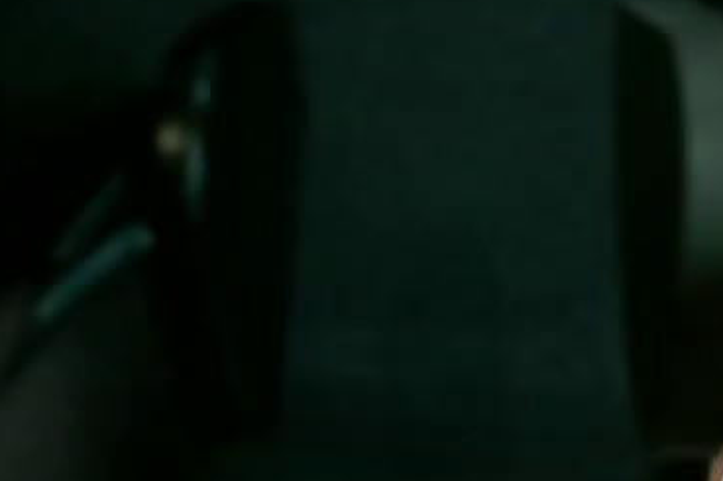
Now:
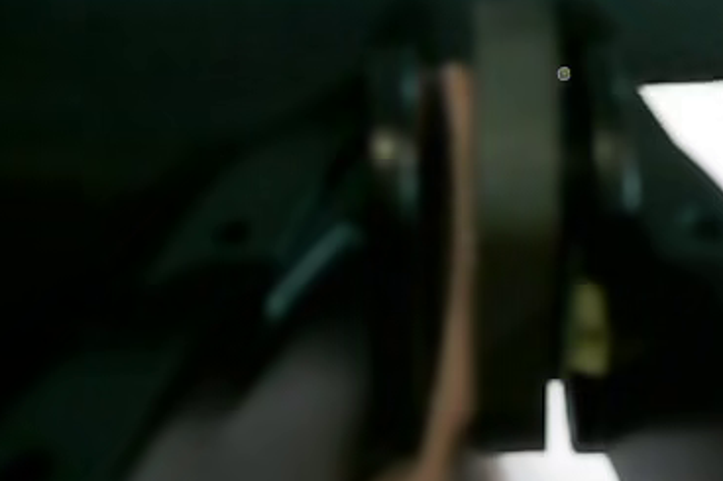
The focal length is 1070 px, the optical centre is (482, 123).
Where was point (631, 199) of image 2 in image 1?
on the gripper
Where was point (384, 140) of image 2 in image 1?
on the gripper
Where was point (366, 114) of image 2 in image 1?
on the gripper
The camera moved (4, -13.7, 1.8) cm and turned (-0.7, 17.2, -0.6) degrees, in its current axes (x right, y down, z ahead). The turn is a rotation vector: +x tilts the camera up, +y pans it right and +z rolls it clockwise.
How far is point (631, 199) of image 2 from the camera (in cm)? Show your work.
Match in image 1: it moves with the camera, so can't triangulate
Depth by eye ≈ 8.8 cm
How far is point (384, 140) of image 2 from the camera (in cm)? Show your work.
Match in image 1: it moves with the camera, so can't triangulate
Depth by eye ≈ 9.5 cm
